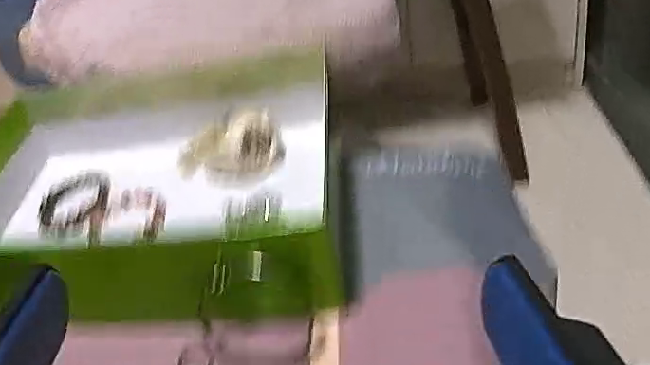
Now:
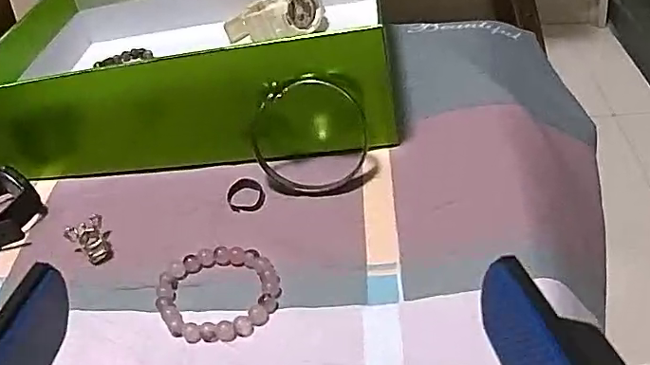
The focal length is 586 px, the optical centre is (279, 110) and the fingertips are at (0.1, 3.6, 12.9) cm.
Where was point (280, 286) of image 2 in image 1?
out of view
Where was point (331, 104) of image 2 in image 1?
[279, 280]
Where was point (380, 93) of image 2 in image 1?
[328, 258]
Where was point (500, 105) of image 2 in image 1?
[454, 269]
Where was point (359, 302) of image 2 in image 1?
out of view
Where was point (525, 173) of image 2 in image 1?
[474, 352]
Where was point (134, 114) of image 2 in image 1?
[86, 278]
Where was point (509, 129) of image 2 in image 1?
[461, 298]
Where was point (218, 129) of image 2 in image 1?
[168, 292]
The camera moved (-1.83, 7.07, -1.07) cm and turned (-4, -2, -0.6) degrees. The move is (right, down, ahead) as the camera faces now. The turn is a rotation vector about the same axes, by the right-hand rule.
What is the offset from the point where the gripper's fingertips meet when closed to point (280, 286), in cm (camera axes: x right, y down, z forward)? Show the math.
Match in image 1: out of view, so can't triangulate
Depth by eye ~ 25.2 cm
Right of the camera ~ 0.0 cm
Down from the camera ~ 7.8 cm
Offset = (right, down, depth) - fingertips = (0.0, 7.8, 25.2) - (0.1, 3.6, 12.9) = (-0.1, 4.2, 12.3) cm
Between the fingers? no
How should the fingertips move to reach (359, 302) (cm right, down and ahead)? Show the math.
Match in image 1: out of view, so can't triangulate
Depth by eye ~ 23.7 cm
Right of the camera ~ 3.4 cm
Down from the camera ~ 8.2 cm
Offset = (right, down, depth) - fingertips = (3.4, 8.2, 23.7) - (0.1, 3.6, 12.9) = (3.3, 4.6, 10.8) cm
Between the fingers? no
